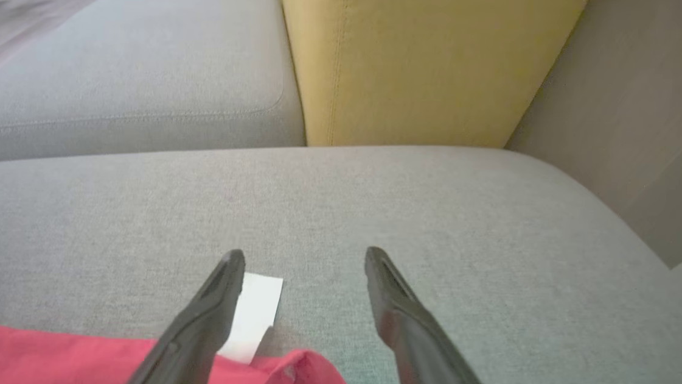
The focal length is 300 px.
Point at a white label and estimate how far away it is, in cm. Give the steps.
Pixel: (260, 302)
Edges: (237, 361), (266, 276)
Span in the image = sqrt((266 - 237)**2 + (361 - 276)**2) = 90 px
True span ~ 5.5 cm
Depth = focal length * true span / span in the image = 300 * 5.5 / 90 = 18.3 cm
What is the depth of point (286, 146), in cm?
48.9
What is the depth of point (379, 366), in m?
0.16
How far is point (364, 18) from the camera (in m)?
0.32
